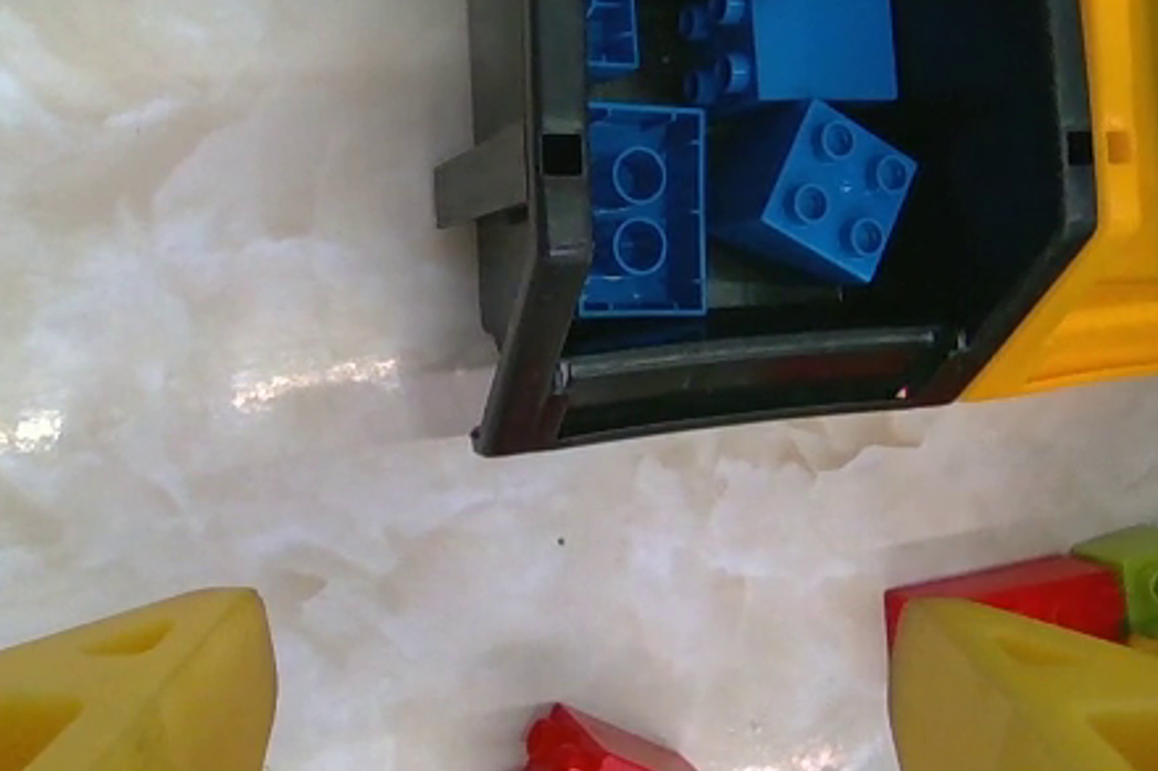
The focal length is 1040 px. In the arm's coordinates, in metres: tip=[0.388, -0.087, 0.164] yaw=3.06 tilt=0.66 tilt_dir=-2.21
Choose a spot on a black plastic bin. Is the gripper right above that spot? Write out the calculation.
Black plastic bin: at (535, 24)
Where the gripper would land: (326, 476)
Error right in the image ≈ 0.018 m
Error up in the image ≈ 0.081 m
Image right, in the arm's axes = (cos(yaw), sin(yaw)) = (cos(3.06), sin(3.06)) = (-0.997, 0.082)
Image up, in the arm's axes = (-sin(yaw), cos(yaw)) = (-0.082, -0.997)
Move = error right × image right + error up × image up = 0.018 × (-0.997, 0.082) + 0.081 × (-0.082, -0.997) = (-0.025, -0.079) m
Goal = tip + move = (0.388, -0.087) + (-0.025, -0.079) = (0.363, -0.166) m
Length of the move = √((-0.025)² + (-0.079)²) = 0.083 m
Lined up (within 0.02 m)? 0.083 ≥ 0.02, so no
